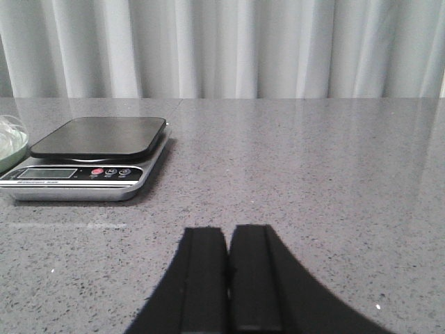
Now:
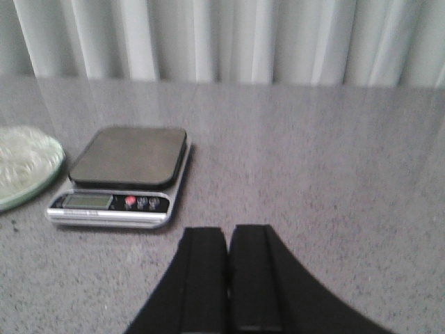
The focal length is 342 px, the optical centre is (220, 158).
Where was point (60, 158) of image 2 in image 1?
[23, 140]
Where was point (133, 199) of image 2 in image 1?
[100, 170]
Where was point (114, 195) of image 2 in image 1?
[79, 168]
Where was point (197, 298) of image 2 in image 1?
on the gripper
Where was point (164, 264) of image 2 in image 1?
[132, 230]
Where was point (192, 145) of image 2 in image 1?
[173, 138]
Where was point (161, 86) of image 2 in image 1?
[143, 100]
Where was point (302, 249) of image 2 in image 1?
[296, 213]
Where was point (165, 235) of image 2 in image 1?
[136, 206]
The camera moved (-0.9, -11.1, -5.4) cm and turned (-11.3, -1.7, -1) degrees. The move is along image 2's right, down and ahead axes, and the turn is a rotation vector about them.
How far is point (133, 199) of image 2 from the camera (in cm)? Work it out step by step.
Match in image 1: (100, 170)
Lens distortion: small
Corrected for the turn = (100, 170) rotated by (11.3, 1.7, 1) degrees = (110, 100)
Shift in y = 100 - 199 = -99 px
Pixels from centre = 100 - 158 = -58 px
Depth = (focal length × move down - pixels from centre × move ahead) / shift = (342 × (-11.1) - (-58) × (-5.4)) / (-99) = (-3796.2 - 313.2) / (-99) = -4109.4 / (-99) = 41.5 cm
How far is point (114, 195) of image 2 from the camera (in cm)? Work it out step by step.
Match in image 1: (79, 168)
Lens distortion: small
Corrected for the turn = (79, 168) rotated by (11.3, 1.7, 1) degrees = (89, 98)
Shift in y = 98 - 195 = -97 px
Pixels from centre = 98 - 158 = -60 px
Depth = (focal length × move down - pixels from centre × move ahead) / shift = (342 × (-11.1) - (-60) × (-5.4)) / (-97) = (-3796.2 - 324) / (-97) = -4120.2 / (-97) = 42.5 cm
